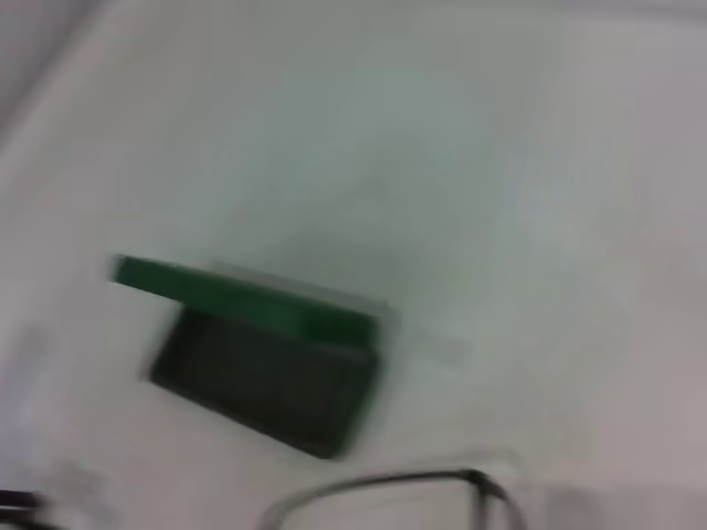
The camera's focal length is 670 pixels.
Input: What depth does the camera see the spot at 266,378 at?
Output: 43.9 cm
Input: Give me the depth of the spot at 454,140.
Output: 46.0 cm
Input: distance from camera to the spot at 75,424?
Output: 52.1 cm
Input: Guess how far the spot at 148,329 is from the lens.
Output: 53.0 cm
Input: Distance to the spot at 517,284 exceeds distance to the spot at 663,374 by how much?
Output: 6.5 cm
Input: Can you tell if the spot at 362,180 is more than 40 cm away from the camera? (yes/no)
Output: yes
